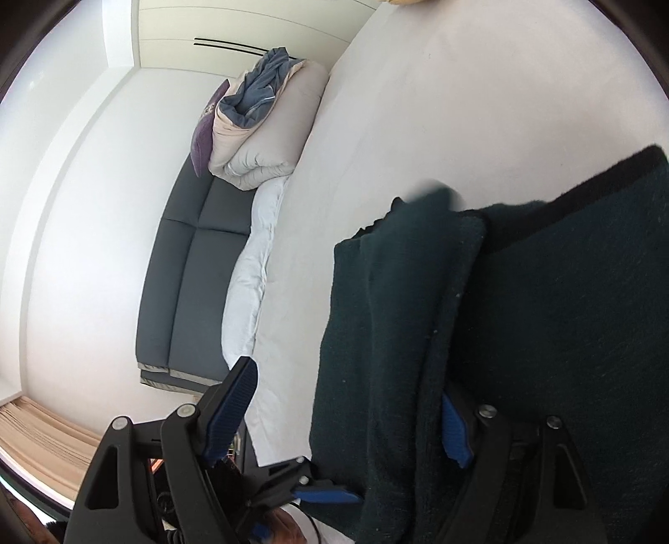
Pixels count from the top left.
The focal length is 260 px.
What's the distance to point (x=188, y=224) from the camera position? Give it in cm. 133.6 centimetres
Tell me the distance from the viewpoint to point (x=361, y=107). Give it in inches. 15.4 inches
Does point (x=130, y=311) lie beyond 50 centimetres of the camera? Yep
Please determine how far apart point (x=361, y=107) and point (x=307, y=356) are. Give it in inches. 17.8 inches
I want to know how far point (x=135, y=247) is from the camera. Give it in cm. 131.0 centimetres
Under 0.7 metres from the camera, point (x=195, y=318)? Nope
